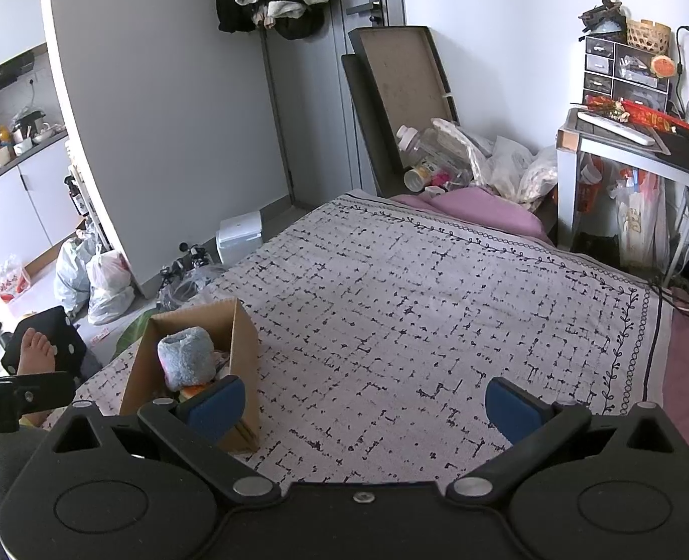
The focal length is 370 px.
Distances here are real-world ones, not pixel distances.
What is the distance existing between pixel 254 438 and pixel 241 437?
1.9 cm

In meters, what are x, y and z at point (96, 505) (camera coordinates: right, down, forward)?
(-0.041, 0.036, 0.043)

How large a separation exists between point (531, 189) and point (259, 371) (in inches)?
27.50

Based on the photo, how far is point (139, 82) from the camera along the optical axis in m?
1.135

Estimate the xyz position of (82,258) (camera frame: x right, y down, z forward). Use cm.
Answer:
(-117.2, -10.1, 137.5)

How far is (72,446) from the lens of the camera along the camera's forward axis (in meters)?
0.063

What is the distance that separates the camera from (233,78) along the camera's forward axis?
1.439 metres

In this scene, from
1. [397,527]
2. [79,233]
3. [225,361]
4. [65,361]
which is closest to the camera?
[397,527]

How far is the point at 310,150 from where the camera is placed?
65.78 inches

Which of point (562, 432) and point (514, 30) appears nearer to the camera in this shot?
point (562, 432)

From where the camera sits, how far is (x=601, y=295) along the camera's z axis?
50.7 centimetres

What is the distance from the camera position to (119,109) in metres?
1.122

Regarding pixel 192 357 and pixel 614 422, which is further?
pixel 192 357

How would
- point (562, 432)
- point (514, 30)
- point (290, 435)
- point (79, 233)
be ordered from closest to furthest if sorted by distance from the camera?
1. point (562, 432)
2. point (290, 435)
3. point (514, 30)
4. point (79, 233)

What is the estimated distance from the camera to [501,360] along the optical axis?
1.470 ft

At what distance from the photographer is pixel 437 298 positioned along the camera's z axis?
1.888 feet

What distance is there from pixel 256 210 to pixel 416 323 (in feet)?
4.724

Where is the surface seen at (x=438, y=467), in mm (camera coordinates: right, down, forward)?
(99, 199, 355)

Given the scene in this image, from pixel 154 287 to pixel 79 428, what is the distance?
5.313 ft

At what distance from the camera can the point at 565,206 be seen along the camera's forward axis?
708mm

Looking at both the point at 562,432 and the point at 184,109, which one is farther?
the point at 184,109

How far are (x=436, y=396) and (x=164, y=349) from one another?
1.122ft

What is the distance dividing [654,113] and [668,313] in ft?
1.580
